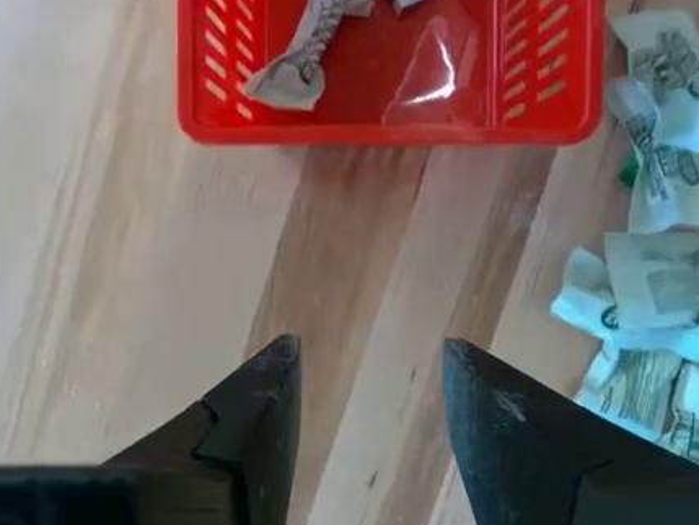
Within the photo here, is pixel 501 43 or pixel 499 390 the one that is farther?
pixel 501 43

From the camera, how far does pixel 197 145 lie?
0.657 ft

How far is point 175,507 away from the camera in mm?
40

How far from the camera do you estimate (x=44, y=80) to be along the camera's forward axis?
20.1 centimetres

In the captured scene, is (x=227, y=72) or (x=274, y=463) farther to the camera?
(x=227, y=72)

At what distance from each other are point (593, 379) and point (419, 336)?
0.07 metres

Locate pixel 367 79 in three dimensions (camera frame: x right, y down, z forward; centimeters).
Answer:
(0.6, -6.8, 19.7)

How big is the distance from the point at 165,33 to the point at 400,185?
10.7 cm

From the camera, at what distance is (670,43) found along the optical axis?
7.35 inches

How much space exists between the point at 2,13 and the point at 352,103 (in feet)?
0.46

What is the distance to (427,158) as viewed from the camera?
0.654 ft

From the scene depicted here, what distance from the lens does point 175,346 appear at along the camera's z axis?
0.658 ft

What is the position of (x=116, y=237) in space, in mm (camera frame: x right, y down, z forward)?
(-90, -10, 201)

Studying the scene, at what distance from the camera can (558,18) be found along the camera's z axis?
0.16m

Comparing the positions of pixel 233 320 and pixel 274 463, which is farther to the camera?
pixel 233 320

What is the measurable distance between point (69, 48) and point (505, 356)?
204 mm

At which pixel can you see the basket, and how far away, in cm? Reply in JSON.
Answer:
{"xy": [369, 74], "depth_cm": 19.7}

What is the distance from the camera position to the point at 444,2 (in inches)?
7.79
